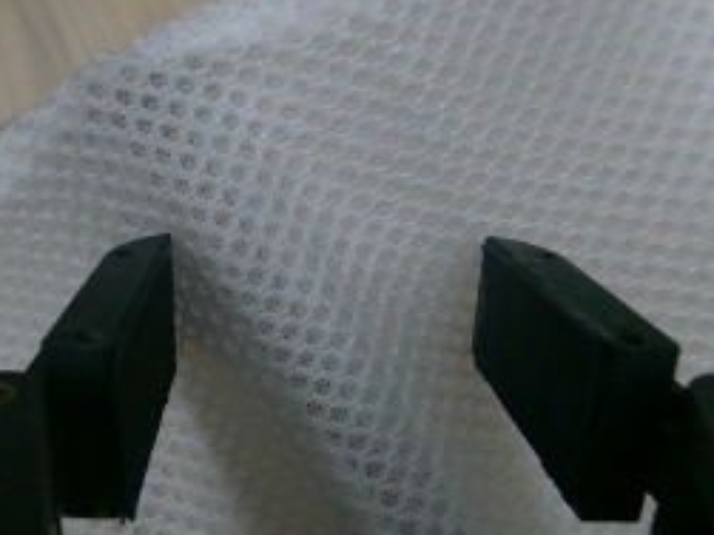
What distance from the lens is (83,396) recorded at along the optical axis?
64 mm

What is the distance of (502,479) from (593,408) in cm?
4.7

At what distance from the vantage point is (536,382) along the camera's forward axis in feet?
0.282

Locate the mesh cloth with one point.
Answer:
[524,86]

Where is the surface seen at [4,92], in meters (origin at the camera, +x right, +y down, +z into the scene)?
(-0.088, -0.044, 0.143)

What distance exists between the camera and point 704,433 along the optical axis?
6.7 centimetres

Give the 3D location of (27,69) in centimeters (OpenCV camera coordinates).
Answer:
(-8.2, -5.0, 14.3)

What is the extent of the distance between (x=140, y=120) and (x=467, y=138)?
64 mm

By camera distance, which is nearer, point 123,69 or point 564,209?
point 123,69

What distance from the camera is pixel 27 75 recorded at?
0.470 ft

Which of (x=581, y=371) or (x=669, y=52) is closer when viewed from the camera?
(x=581, y=371)

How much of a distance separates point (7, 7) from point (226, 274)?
99 mm

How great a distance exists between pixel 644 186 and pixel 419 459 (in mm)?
70

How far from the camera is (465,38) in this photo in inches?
5.15

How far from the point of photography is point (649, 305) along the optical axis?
0.403ft

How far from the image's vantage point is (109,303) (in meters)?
0.072

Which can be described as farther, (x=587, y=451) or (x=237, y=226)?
(x=237, y=226)

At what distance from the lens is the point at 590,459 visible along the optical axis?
76mm
